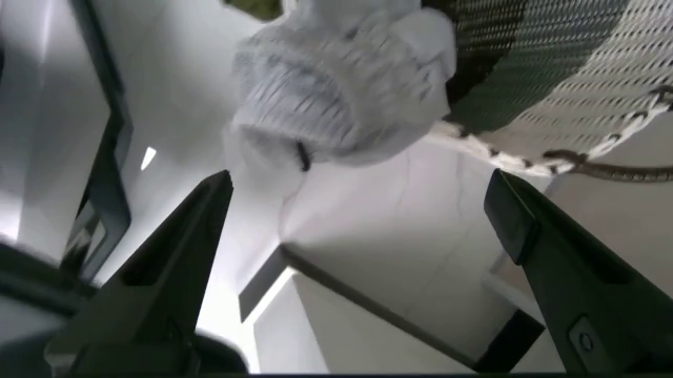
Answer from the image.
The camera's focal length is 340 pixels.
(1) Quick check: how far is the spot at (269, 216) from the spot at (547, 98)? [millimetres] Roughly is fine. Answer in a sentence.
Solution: As the crow flies, the spot at (269, 216) to the spot at (547, 98) is 514 mm.
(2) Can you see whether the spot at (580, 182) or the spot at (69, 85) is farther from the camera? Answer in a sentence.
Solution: Of the spot at (580, 182) and the spot at (69, 85), the more distant from the viewpoint is the spot at (580, 182).
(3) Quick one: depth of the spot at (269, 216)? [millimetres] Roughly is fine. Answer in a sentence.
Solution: Looking through the camera, the spot at (269, 216) is about 696 mm away.
